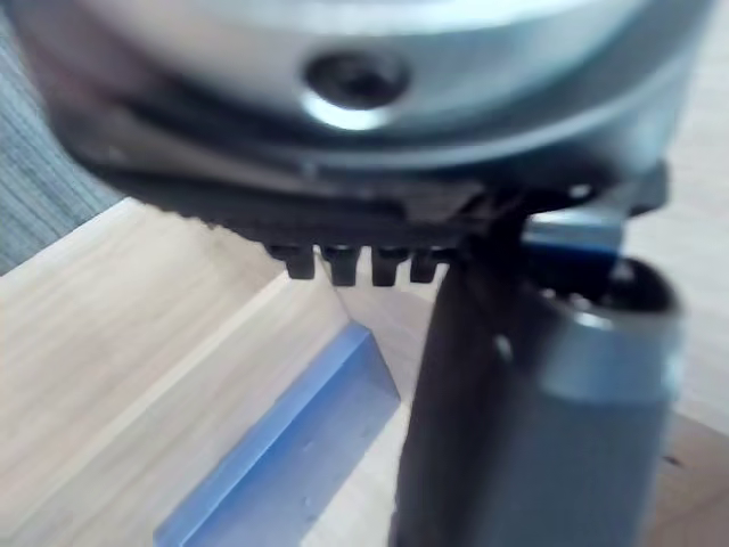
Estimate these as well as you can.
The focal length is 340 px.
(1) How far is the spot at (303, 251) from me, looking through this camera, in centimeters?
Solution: ~12 cm
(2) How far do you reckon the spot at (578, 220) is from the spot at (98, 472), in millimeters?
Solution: ~371 mm
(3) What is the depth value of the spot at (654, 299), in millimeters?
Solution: ~47 mm
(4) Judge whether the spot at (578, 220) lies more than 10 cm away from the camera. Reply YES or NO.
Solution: NO
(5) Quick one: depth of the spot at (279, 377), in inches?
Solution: ~15 in
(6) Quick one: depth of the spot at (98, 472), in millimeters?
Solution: ~270 mm
